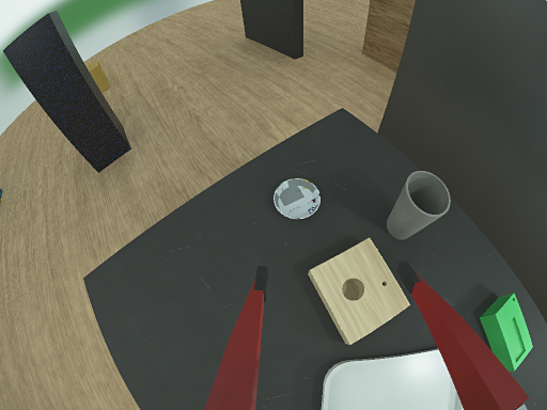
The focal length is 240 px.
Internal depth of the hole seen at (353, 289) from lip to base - 0.024 m
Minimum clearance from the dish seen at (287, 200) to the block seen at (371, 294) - 0.073 m
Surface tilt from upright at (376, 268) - 90 degrees
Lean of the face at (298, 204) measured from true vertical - 90 degrees
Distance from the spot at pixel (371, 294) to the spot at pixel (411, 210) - 0.118 m
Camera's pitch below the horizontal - 61 degrees
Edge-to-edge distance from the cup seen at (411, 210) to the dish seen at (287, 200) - 0.111 m
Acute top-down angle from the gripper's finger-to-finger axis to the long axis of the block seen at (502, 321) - 68 degrees
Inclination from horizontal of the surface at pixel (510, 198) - 90 degrees
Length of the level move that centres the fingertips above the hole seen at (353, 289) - 0.062 m
